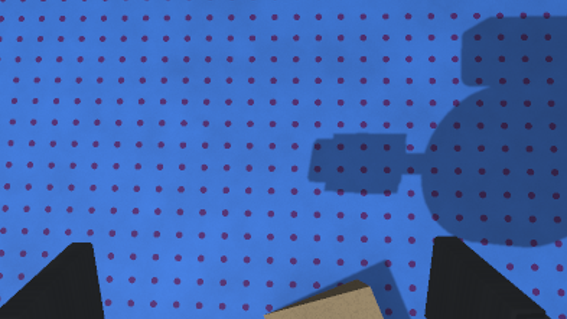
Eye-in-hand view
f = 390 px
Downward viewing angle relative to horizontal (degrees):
79
